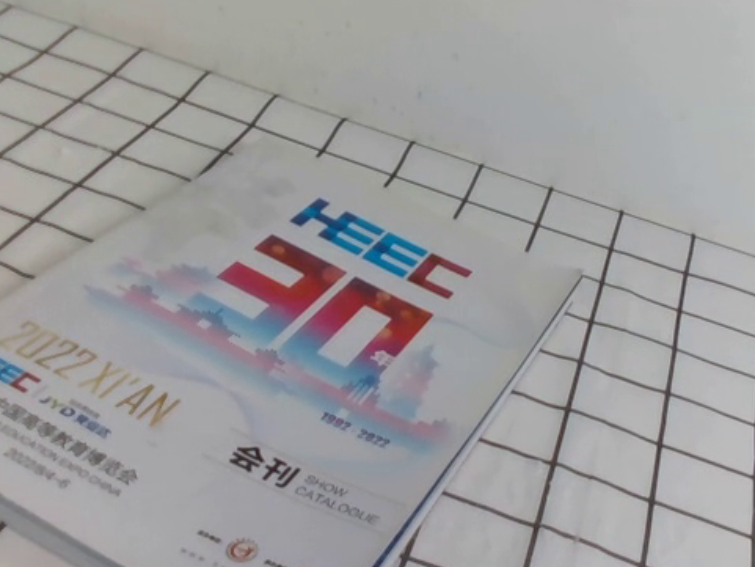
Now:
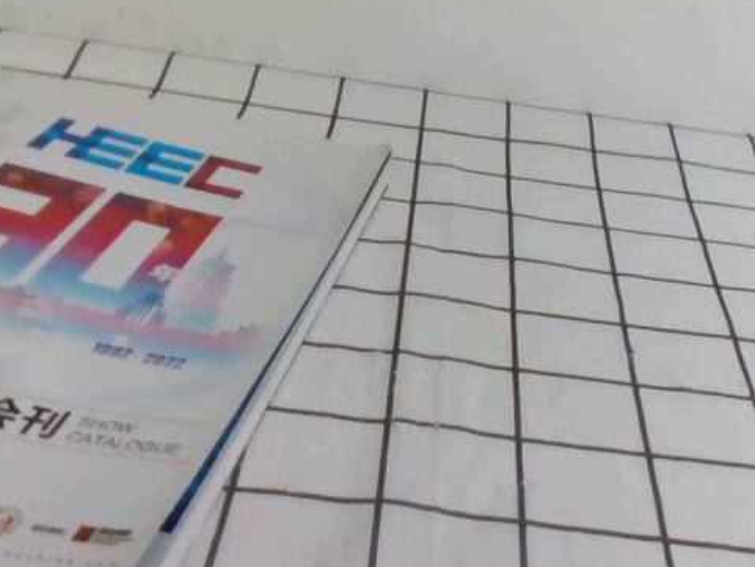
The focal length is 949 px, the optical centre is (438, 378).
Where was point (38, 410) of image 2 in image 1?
[277, 462]
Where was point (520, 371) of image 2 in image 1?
[655, 503]
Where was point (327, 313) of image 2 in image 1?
[502, 415]
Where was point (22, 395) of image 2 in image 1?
[266, 446]
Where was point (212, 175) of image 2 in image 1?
[430, 272]
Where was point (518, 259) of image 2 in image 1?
[673, 396]
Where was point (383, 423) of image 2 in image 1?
[533, 527]
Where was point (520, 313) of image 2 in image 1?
[665, 448]
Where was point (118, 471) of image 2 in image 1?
[329, 529]
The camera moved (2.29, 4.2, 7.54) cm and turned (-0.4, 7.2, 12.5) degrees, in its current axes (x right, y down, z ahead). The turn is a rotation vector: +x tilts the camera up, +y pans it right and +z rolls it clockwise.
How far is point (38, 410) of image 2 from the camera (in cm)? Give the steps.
Match in image 1: (277, 462)
Lens distortion: small
With the camera's turn undone = (277, 462) rotated by (0.4, -7.2, -12.5) degrees = (174, 505)
Disparity in x = 174 - 38 = 136 px
Pixels from centre = 174 - 438 = -264 px
Depth = (focal length * move right - pixels from centre * move ahead) / disparity = (949 * 2.29 - (-264) * 7.54) / 136 = (2173.21 - (-1990.56)) / 136 = 4163.77 / 136 = 30.6 cm
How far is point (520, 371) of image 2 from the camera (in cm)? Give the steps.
Match in image 1: (655, 503)
Lens distortion: small
With the camera's turn undone = (655, 503) rotated by (0.4, -7.2, -12.5) degrees = (554, 458)
Disparity in y = 458 - 371 = 87 px
Pixels from centre = 458 - 378 = 80 px
Depth = (focal length * move down - pixels from centre * move ahead) / disparity = (949 * 4.2 - 80 * 7.54) / 87 = (3985.8 - 603.2) / 87 = 3382.6 / 87 = 38.9 cm
